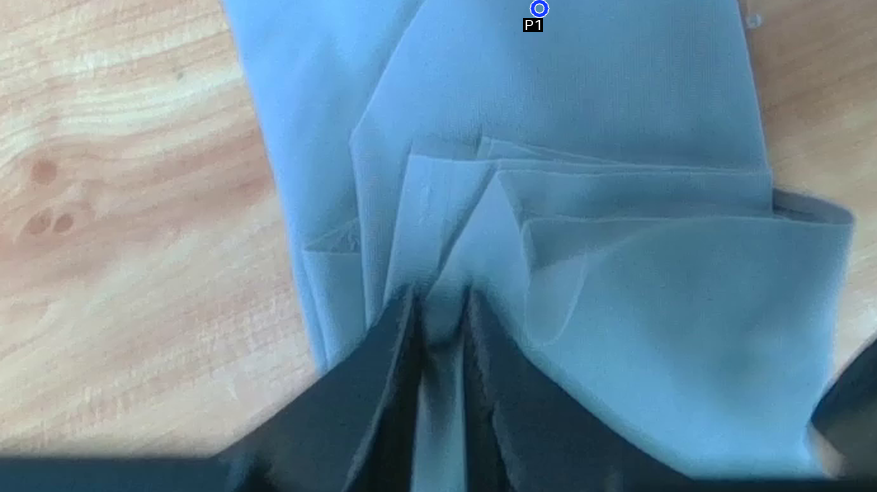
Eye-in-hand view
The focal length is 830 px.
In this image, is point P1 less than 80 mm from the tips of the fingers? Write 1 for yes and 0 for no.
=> 1
